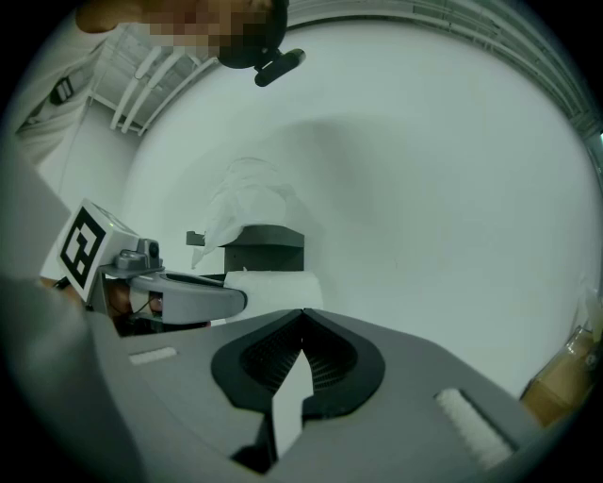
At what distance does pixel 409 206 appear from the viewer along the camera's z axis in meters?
0.18

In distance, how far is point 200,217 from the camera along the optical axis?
0.30m

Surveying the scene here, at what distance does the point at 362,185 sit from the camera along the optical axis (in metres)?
0.21

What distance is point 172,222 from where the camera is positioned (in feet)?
1.15

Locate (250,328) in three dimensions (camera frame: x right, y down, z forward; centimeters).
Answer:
(-3.0, 5.1, 7.1)

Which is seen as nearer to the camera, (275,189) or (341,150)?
(275,189)

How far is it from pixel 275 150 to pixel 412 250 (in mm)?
304

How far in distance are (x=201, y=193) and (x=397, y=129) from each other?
1.518 ft

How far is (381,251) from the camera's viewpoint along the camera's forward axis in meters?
0.19

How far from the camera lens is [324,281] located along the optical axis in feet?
0.69

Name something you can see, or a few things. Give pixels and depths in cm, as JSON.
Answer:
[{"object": "holder", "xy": [268, 235], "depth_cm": 14.4}]

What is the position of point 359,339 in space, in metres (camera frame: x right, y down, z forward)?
(0.029, 0.051, 0.062)

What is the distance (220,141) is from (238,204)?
340 millimetres

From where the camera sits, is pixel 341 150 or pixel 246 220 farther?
pixel 341 150

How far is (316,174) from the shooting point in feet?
0.76

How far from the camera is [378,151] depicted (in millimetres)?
203

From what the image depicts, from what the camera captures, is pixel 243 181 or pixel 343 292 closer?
pixel 243 181

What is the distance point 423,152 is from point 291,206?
25.4 centimetres
